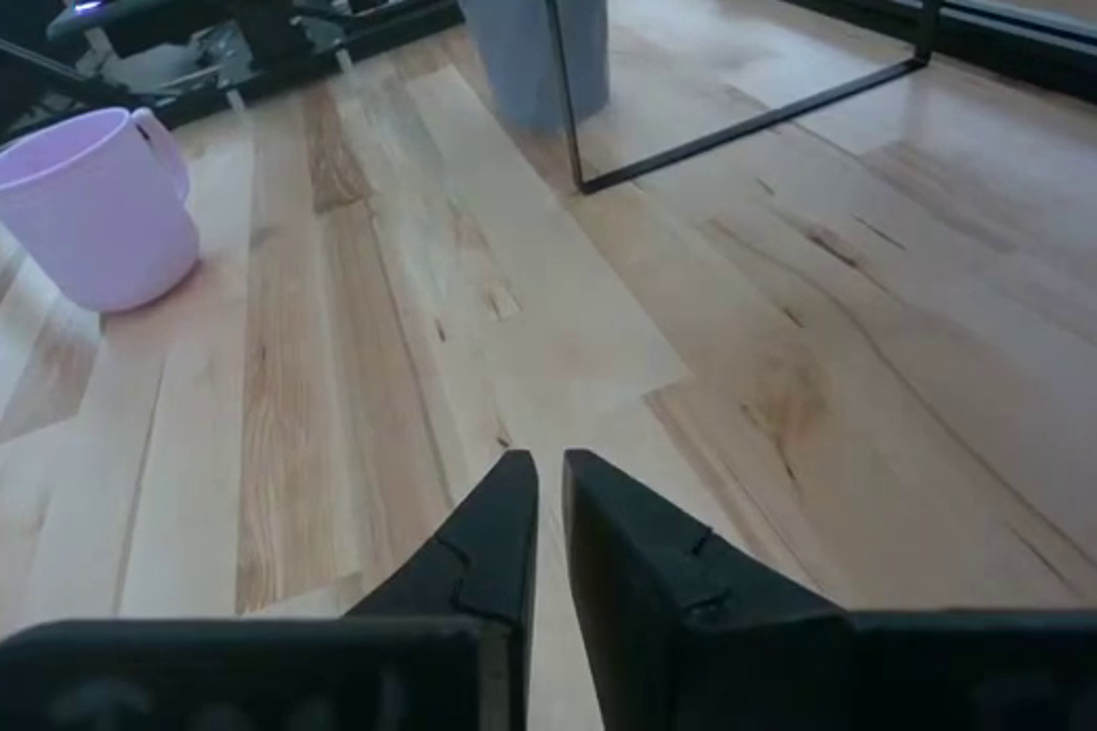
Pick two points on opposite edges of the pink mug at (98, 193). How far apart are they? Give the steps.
True span ≈ 11.2 cm
Endpoints: (45, 131), (176, 282)
Apparent span = √((176 - 45)² + (282 - 131)²) = 200 px
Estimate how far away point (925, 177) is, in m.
0.29
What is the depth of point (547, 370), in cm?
26.8
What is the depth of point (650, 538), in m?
0.07
